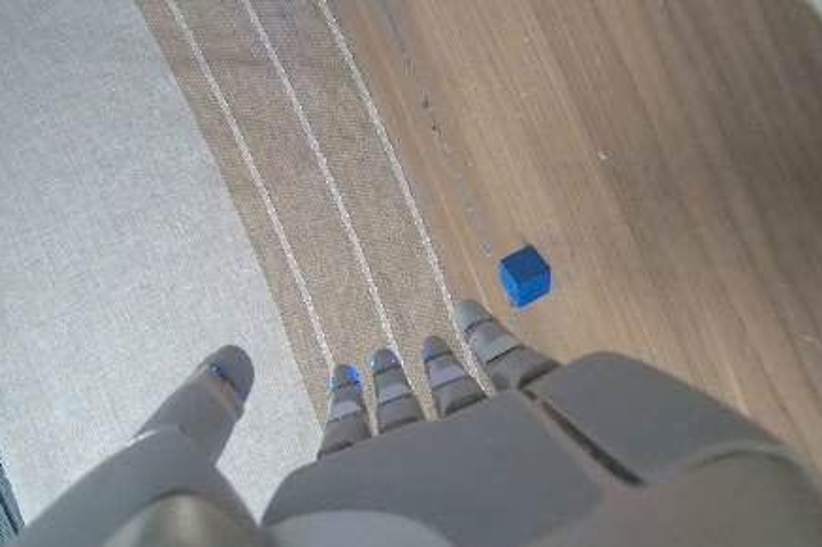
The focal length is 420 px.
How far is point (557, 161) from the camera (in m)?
0.222
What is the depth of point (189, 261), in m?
0.696
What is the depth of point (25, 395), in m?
0.712
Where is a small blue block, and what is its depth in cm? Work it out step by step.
Pixel: (523, 268)
Edge pixels: (514, 253), (536, 296)
Apparent size = sqrt((536 - 514)^2 + (296 - 253)^2) = 48 px
True size ≈ 3.2 cm
Distance = focal length * true size / apparent size = 420 * 3.2 / 48 = 28.0 cm
